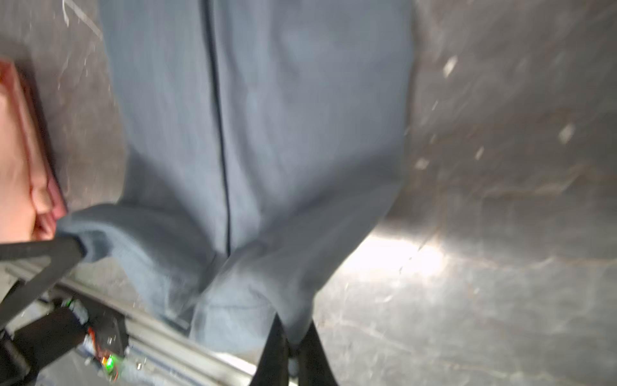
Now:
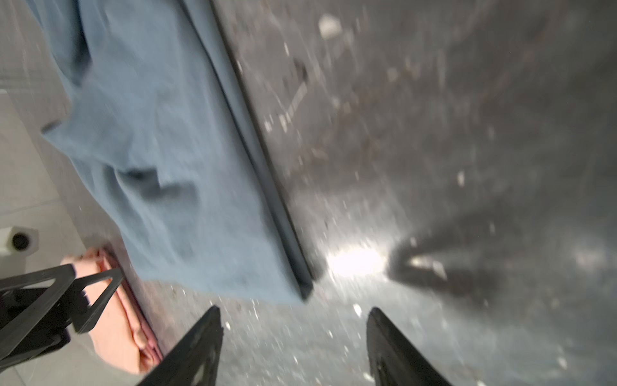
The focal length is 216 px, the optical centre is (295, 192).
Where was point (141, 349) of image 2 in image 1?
[38, 214]
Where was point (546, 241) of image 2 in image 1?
out of view
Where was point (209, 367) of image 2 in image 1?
on the gripper
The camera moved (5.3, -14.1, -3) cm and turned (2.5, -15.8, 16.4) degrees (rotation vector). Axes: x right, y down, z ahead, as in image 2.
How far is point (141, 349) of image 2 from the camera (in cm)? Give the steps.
Same point in image 1: (38, 214)
Lens distortion: small, but non-square pixels can throw off triangulation
Depth by eye ≈ 39.5 cm
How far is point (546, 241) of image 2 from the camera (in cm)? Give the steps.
Same point in image 1: out of view, so can't triangulate
Depth by eye ≈ 7.0 cm
